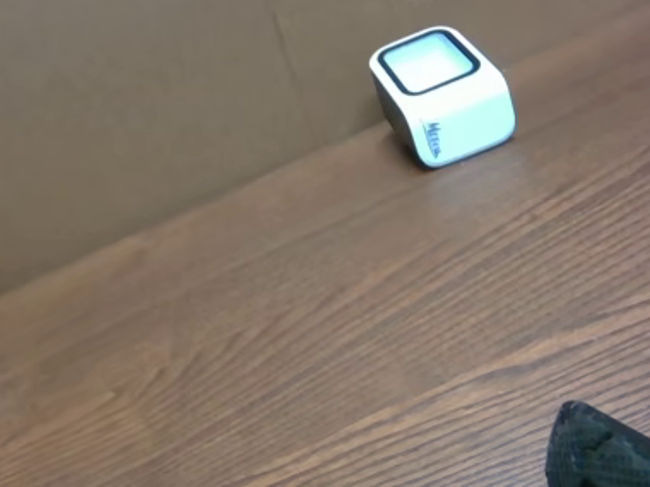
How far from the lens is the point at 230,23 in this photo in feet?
1.843

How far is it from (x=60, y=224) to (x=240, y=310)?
296 millimetres

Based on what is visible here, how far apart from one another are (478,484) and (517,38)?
21.48 inches

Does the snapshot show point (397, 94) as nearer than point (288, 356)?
No

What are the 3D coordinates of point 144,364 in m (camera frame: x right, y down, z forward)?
(-0.136, 0.091, 0.404)

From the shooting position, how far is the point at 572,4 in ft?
2.176

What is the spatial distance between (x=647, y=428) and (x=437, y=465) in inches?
3.60

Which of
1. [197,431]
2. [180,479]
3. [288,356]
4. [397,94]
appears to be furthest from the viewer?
[397,94]

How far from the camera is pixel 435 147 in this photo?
1.651ft

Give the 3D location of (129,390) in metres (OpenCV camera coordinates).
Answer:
(-0.141, 0.106, 0.385)

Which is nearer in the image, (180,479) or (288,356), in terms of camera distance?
(180,479)

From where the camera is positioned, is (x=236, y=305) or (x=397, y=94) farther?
(x=397, y=94)

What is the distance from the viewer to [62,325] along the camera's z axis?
0.490 meters

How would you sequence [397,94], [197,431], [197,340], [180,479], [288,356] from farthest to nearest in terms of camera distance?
[397,94]
[197,340]
[288,356]
[197,431]
[180,479]

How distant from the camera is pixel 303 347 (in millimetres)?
371

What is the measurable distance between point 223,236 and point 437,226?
208mm

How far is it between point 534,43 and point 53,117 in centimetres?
54.4

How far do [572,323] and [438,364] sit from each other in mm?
75

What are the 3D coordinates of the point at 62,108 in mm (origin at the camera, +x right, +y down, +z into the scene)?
(-274, -141, 546)

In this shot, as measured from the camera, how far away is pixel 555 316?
33.3 cm

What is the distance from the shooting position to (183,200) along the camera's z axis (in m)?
0.625

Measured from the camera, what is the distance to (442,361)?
1.078 feet

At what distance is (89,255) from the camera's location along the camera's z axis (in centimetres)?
59.9
